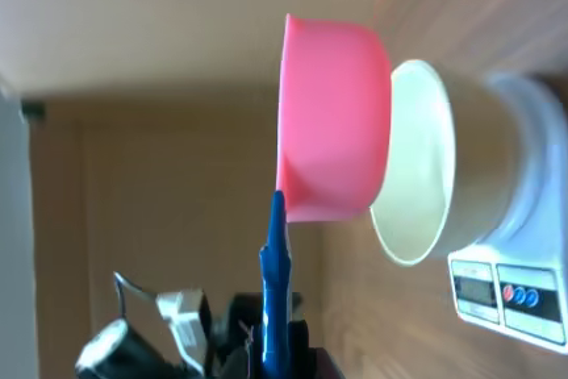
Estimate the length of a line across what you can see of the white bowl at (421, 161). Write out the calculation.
Physical size ~ 13.1 cm
Edge pixels: (434, 255), (462, 77)
Size in the image = sqrt((462 - 434)**2 + (255 - 77)**2) = 180 px
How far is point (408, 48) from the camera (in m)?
0.573
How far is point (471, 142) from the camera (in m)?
0.283
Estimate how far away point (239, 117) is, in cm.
111.8
